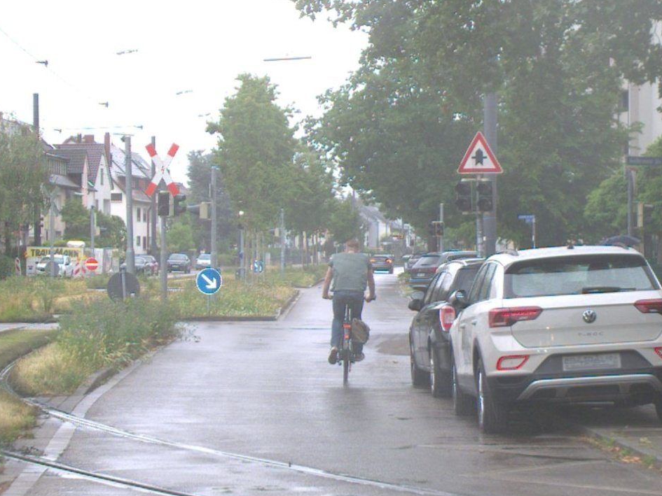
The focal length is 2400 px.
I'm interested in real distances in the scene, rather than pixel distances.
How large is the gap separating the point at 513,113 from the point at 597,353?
23109 millimetres

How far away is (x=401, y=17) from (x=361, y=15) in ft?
6.49

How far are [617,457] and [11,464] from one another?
4.58 m

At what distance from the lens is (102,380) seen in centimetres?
2619

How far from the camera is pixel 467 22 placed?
42962 millimetres

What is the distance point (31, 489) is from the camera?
15.3 metres

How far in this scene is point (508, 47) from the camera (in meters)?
44.8

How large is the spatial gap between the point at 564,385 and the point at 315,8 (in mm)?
27366

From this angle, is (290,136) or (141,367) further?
(290,136)

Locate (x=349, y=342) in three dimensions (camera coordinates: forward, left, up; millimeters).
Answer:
(28135, -212, -1100)

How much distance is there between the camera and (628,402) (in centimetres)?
2033

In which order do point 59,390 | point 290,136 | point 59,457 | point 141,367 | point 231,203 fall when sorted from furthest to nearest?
1. point 290,136
2. point 231,203
3. point 141,367
4. point 59,390
5. point 59,457

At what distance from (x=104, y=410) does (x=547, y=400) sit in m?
4.86

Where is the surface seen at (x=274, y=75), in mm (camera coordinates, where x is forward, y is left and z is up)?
(69062, 1610, 4920)

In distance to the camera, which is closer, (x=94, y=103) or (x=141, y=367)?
(x=141, y=367)

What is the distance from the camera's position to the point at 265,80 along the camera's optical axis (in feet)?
227

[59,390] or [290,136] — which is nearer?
[59,390]

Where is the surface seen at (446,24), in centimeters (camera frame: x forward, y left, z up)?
(4482, -215, 415)

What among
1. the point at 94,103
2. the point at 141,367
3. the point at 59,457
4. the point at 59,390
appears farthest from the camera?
the point at 94,103

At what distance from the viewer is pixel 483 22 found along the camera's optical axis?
142 ft

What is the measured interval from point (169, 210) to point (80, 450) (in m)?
38.3

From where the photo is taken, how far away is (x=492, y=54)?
141 feet

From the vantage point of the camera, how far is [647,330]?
19869mm
